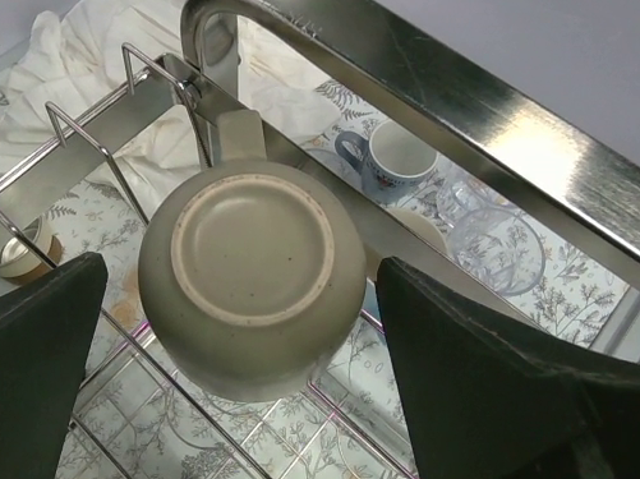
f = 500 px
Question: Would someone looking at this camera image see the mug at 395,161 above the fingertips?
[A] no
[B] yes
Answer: [B]

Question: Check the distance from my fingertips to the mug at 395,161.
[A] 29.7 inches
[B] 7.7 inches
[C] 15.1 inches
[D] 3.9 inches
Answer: [C]

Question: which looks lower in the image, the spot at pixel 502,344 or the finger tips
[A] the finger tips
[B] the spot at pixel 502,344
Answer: [B]

